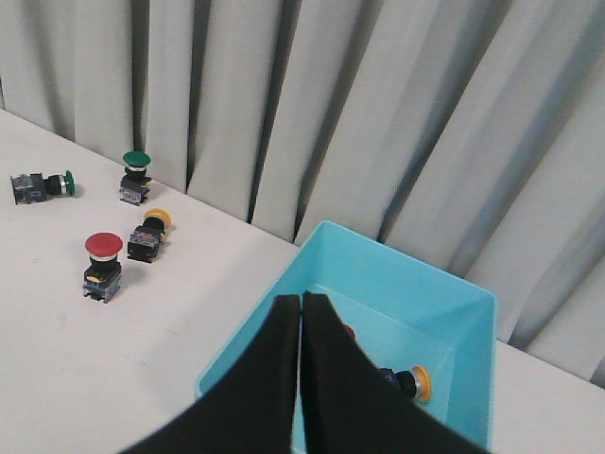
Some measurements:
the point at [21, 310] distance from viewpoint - 51 centimeters
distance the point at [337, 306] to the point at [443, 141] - 25 centimeters
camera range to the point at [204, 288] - 60 centimeters
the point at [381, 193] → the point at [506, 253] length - 17 centimeters
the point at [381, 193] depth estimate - 62 centimeters
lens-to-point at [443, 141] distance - 55 centimeters
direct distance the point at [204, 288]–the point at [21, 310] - 20 centimeters
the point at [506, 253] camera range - 59 centimeters
